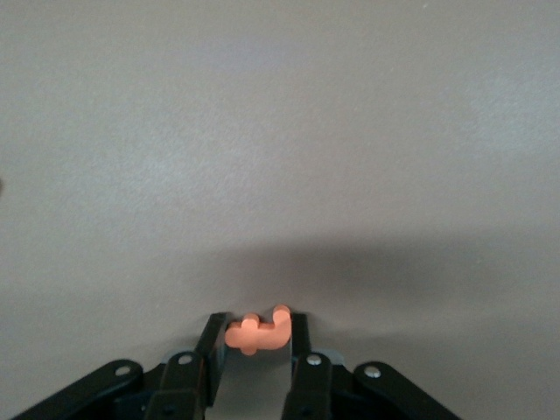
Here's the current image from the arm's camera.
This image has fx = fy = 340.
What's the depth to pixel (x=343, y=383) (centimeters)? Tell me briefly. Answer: Estimated at 11.2 cm.
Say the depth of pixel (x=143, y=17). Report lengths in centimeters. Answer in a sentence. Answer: The camera is 16.2 cm from pixel (x=143, y=17).
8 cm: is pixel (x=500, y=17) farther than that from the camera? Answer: Yes
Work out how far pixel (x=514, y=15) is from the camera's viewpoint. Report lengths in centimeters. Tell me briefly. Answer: Depth: 16.3 cm.
